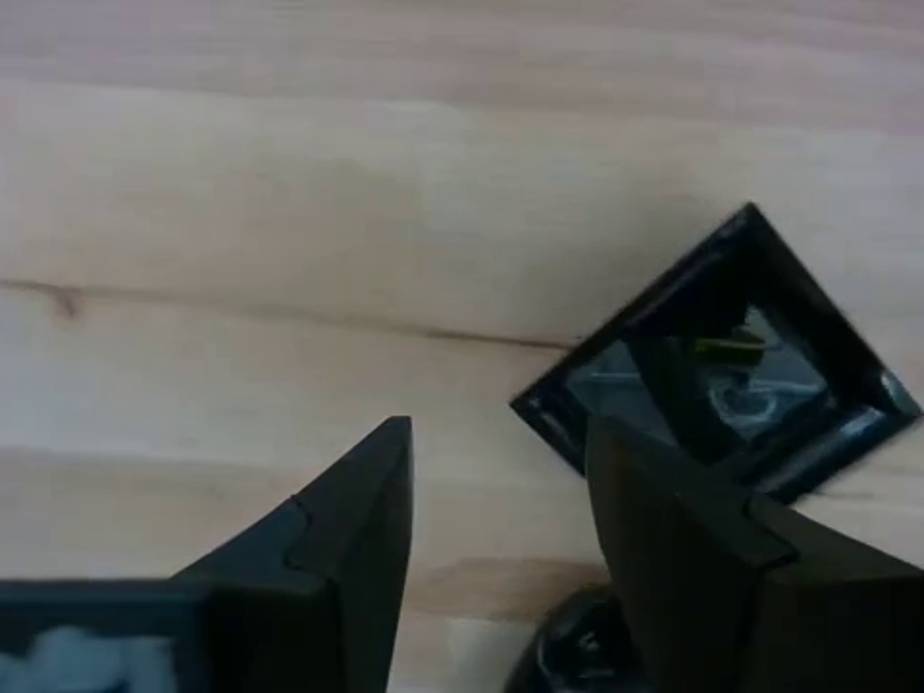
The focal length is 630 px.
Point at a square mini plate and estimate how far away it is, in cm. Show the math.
Location: (730, 364)
Edges: (630, 302), (793, 500)
Size in the image = √((793 − 630)² + (500 − 302)²) = 256 px
Real size ≈ 5.7 cm
Distance from the camera = focal length × real size ÷ size in the image = 630 × 5.7 ÷ 256 = 14.0 cm
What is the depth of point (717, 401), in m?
0.136
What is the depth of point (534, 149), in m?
0.129
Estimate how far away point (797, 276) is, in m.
0.125
